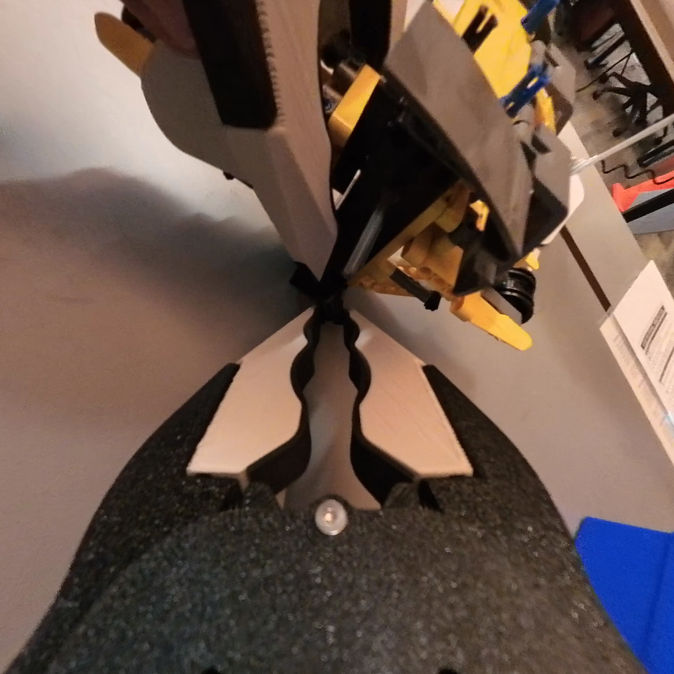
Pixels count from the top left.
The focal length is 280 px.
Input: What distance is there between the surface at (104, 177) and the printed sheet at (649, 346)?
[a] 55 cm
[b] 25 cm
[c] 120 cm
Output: a
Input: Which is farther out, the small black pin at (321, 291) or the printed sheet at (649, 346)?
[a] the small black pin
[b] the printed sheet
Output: b
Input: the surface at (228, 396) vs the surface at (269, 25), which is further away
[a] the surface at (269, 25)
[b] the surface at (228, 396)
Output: b
